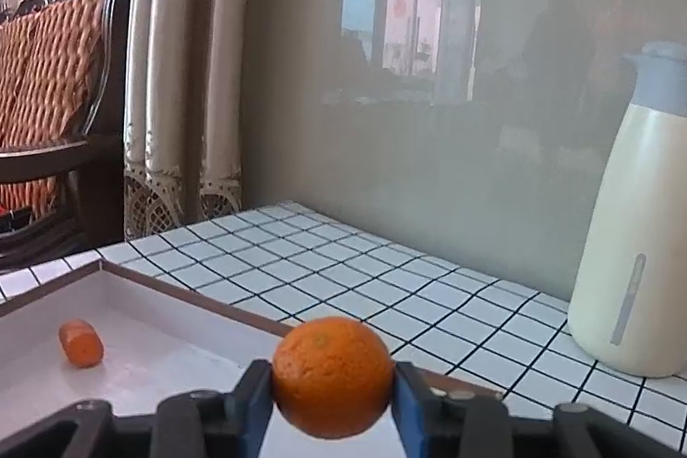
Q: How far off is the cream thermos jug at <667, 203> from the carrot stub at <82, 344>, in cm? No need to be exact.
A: ~44 cm
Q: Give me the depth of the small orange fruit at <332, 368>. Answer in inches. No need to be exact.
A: ~5 in
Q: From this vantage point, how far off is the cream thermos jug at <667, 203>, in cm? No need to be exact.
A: ~33 cm
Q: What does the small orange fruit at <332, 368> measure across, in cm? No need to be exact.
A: ~3 cm
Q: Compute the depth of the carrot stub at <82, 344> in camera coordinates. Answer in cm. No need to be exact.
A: ~33 cm
